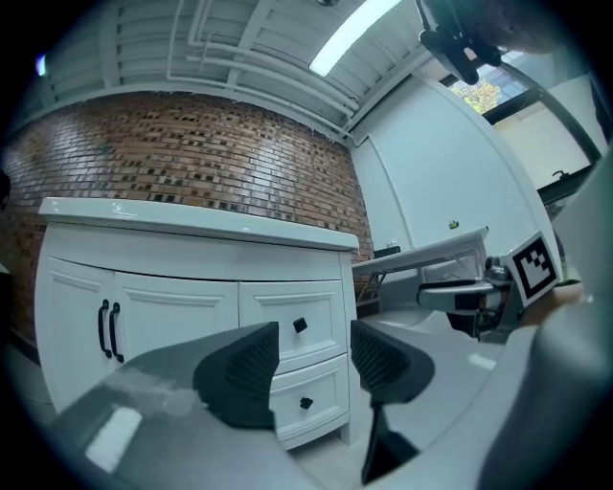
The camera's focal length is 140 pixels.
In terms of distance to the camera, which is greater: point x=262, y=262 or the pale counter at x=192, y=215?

Depth comparison of point x=262, y=262 and the pale counter at x=192, y=215: the farther is point x=262, y=262.

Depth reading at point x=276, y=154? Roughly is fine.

The depth of point x=276, y=154 is 44 in.

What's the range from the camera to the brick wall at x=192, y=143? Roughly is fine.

The distance between the lens and the brick wall at x=192, y=143 is 31 in.

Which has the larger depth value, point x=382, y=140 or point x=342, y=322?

In terms of distance to the camera, between point x=382, y=140 and point x=342, y=322 the larger belongs to point x=382, y=140.

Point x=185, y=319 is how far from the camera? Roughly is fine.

The depth of point x=185, y=319 is 9 in.

